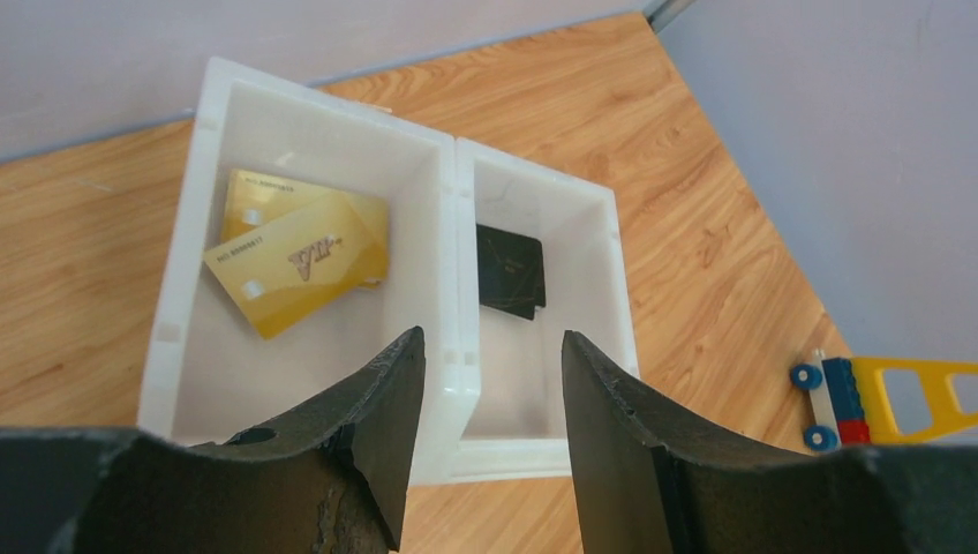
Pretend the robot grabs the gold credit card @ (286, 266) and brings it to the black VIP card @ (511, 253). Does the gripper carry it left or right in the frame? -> right
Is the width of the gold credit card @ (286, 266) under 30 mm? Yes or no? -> No.
